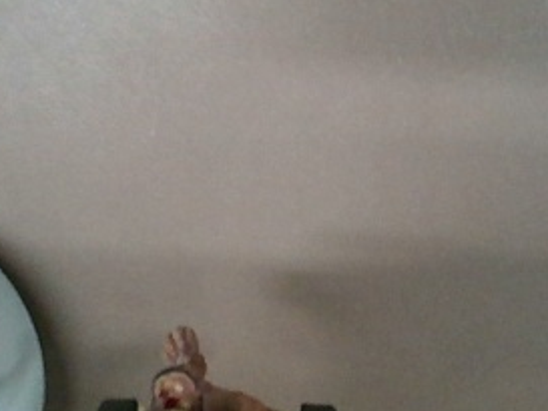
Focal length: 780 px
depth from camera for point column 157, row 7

21.4 cm

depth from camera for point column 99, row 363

24.4 cm

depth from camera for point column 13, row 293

23.6 cm

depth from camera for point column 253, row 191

22.6 cm

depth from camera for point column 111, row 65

21.9 cm

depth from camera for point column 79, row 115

22.3 cm

